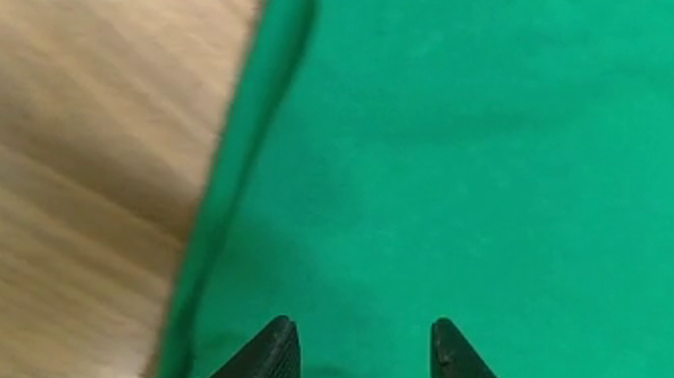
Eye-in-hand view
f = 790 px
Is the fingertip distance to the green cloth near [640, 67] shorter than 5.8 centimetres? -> No.
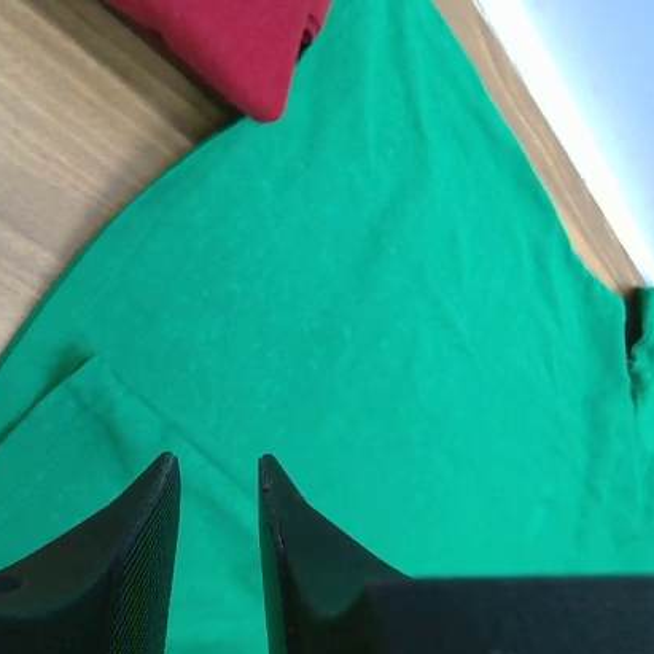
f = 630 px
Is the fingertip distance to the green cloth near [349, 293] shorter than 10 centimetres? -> No.
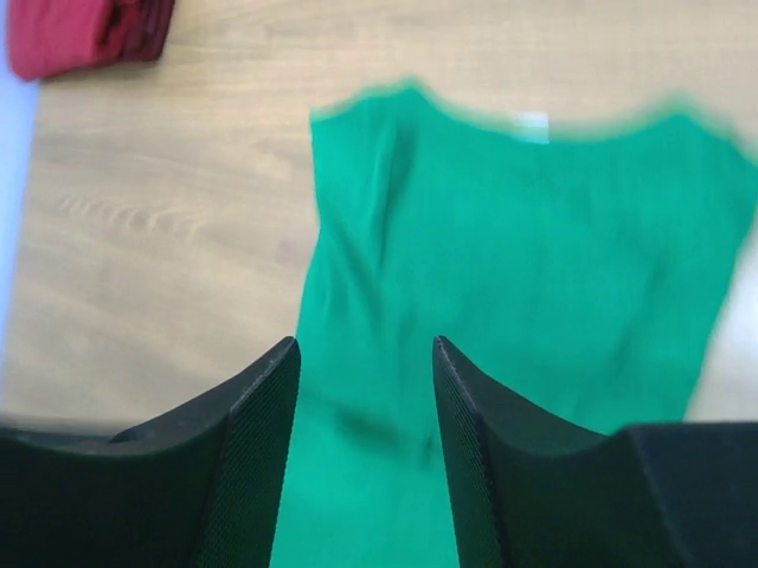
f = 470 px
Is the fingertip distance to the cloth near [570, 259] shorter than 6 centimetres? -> No.
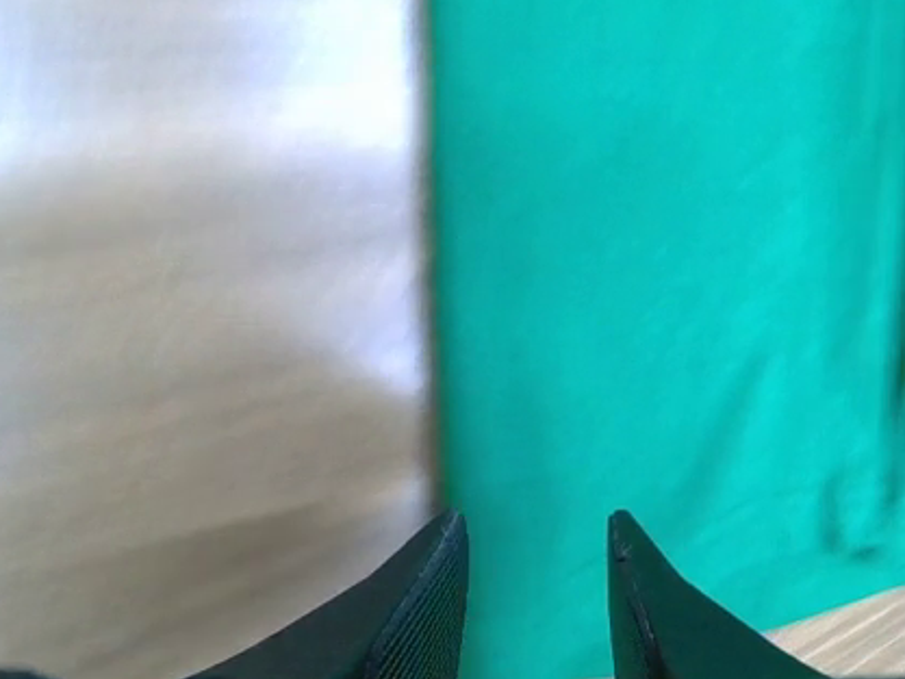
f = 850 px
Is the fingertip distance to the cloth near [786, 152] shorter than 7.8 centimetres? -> No.
